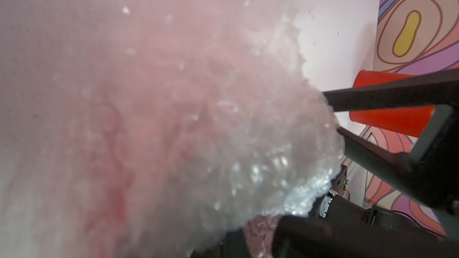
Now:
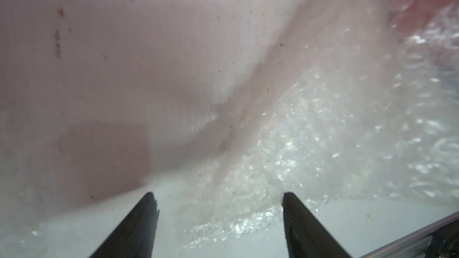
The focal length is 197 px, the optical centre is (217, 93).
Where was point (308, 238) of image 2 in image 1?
on the gripper
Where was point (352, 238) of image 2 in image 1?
out of view
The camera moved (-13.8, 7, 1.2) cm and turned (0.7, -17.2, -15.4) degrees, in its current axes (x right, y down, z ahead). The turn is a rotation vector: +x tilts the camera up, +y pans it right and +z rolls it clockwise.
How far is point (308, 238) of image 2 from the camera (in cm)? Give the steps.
Match in image 1: it moves with the camera, so can't triangulate
Depth: about 6.9 cm
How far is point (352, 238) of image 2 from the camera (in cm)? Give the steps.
Match in image 1: out of view, so can't triangulate
Depth: about 19.2 cm
